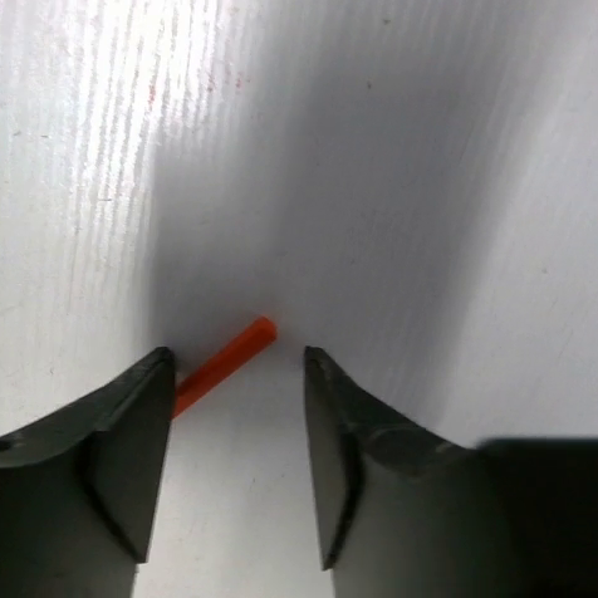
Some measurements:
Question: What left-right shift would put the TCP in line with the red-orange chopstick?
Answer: 0.7 cm to the right

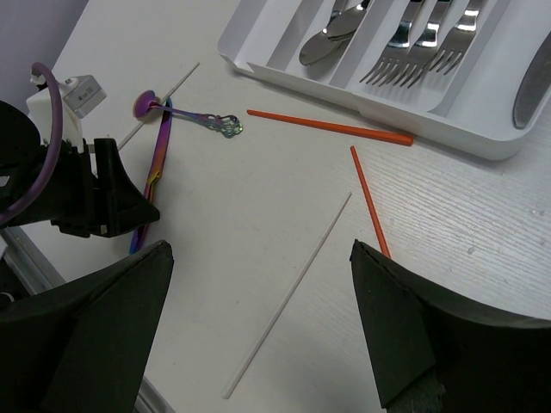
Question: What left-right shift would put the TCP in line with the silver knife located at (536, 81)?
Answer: 21.3 cm to the right

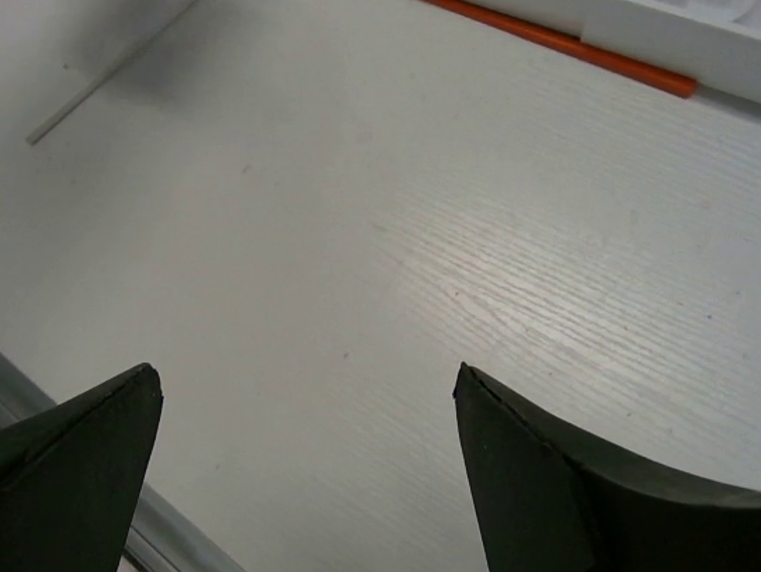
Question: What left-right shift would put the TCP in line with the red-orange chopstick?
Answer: 17.8 cm to the right

